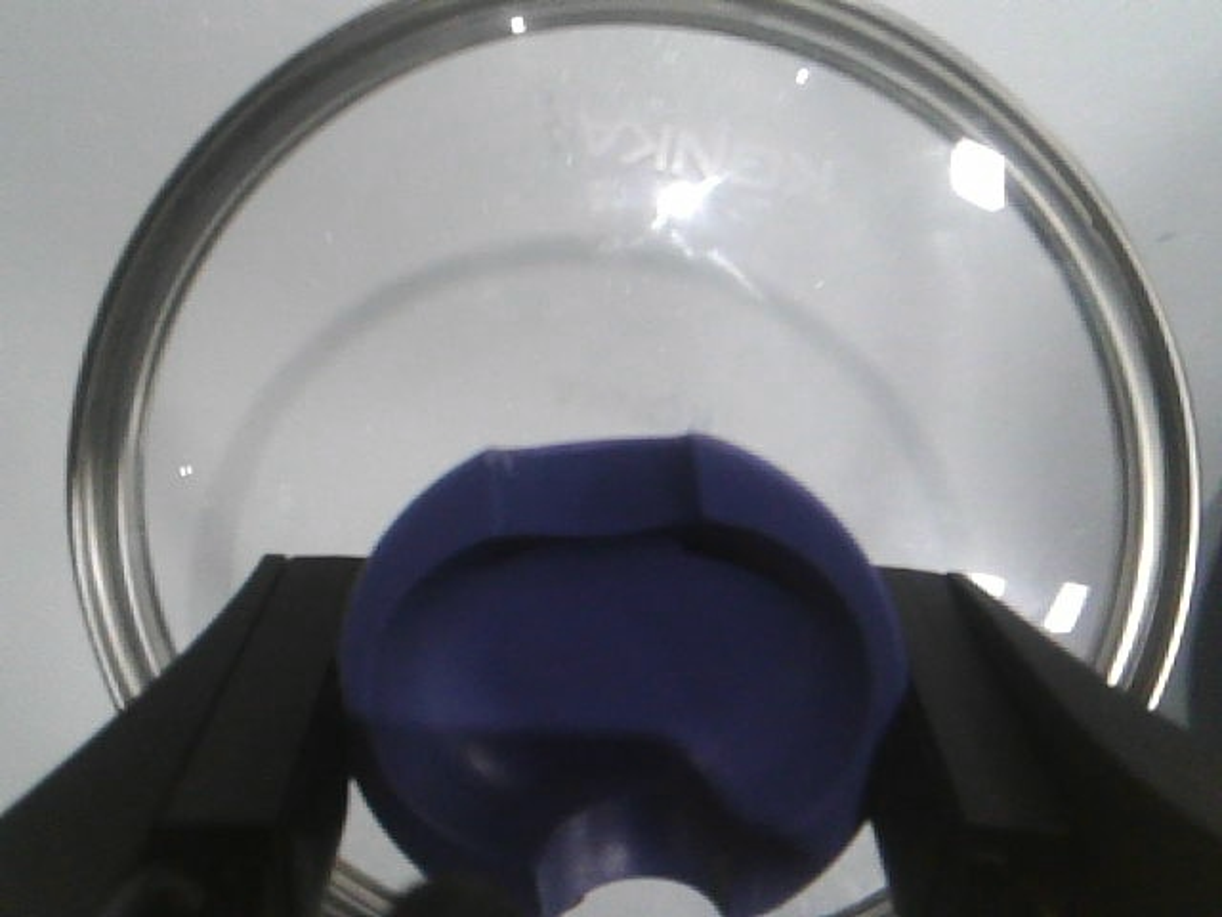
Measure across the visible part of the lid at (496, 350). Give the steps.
True size ≈ 18.6 cm
Endpoints: (90, 351), (1169, 349)
Apparent size = sqrt((1169 - 90)^2 + (351 - 349)^2) = 1079 px
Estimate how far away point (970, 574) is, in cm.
20.4
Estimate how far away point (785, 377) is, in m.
0.198
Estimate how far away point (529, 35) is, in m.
0.185
